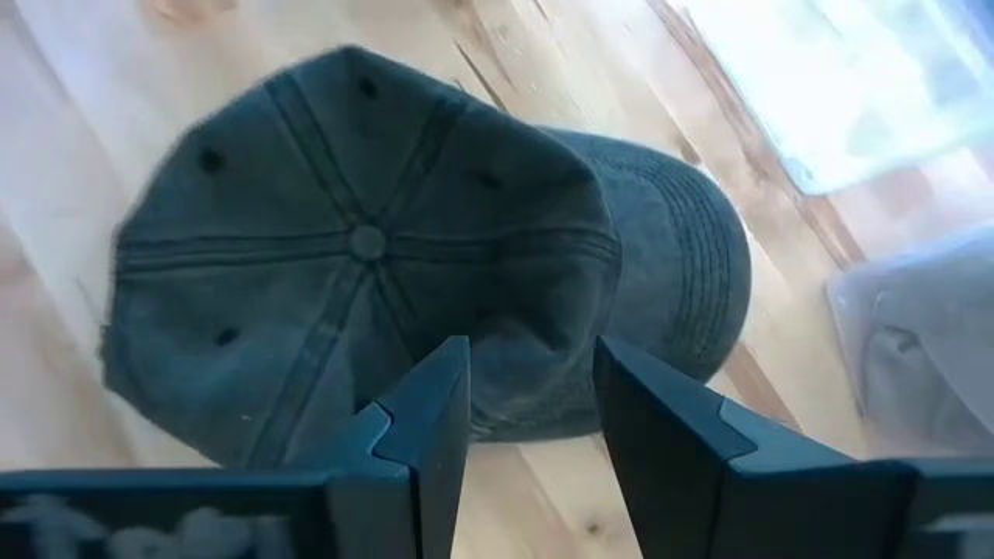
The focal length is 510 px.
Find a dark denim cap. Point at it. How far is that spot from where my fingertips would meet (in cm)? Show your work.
Where the fingertips would meet: at (543, 366), depth ≈ 10.9 cm
Dark denim cap: at (390, 250), depth ≈ 20.4 cm
Forward = object depth − fingertip depth = 20.4 − 10.9 = 9.5 cm
Right of the fingertips ≈ -5.3 cm
Down from the fingertips ≈ -3.0 cm
Distance = √(forward² + right² + down²) = √(9.5² + (-5.3)² + (-3.0)²) = 11.3 cm
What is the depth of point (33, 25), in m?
0.235
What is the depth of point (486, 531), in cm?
22.4
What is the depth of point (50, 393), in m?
0.207
